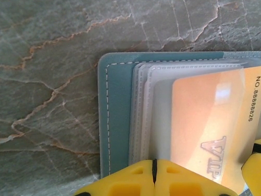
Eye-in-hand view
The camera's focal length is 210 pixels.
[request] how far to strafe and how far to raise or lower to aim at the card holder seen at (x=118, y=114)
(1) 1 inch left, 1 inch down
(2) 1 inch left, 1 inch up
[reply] 2
